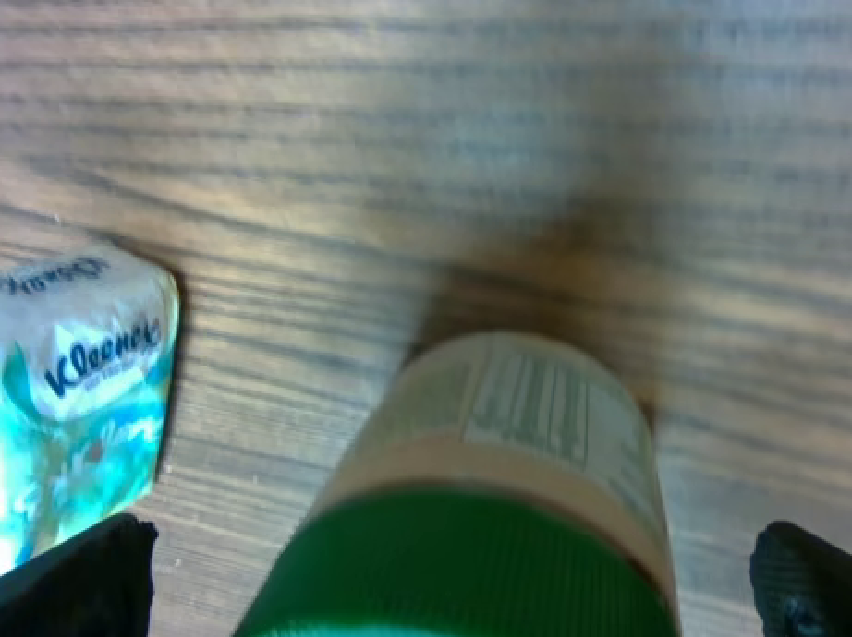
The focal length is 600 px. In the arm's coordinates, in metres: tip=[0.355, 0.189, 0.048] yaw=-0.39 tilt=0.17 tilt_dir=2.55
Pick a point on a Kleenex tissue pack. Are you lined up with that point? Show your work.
Kleenex tissue pack: at (26, 349)
Going straight down, the gripper lands at: (506, 387)
Gap right in the picture ≈ -0.086 m
Gap up in the picture ≈ 0.022 m
Picture right, in the arm's axes = (cos(yaw), sin(yaw)) = (cos(-0.39), sin(-0.39)) = (0.925, -0.380)
Picture up, in the arm's axes = (-sin(yaw), cos(yaw)) = (0.380, 0.925)
Move = gap right · picture right + gap up · picture up = -0.086 · (0.925, -0.380) + 0.022 · (0.380, 0.925) = (-0.071, 0.053) m
Target = tip + move = (0.355, 0.189) + (-0.071, 0.053) = (0.284, 0.242) m
Length of the move = √((-0.071)² + 0.053²) = 0.089 m
Lined up (within 0.02 m)? 0.089 ≥ 0.02, so no
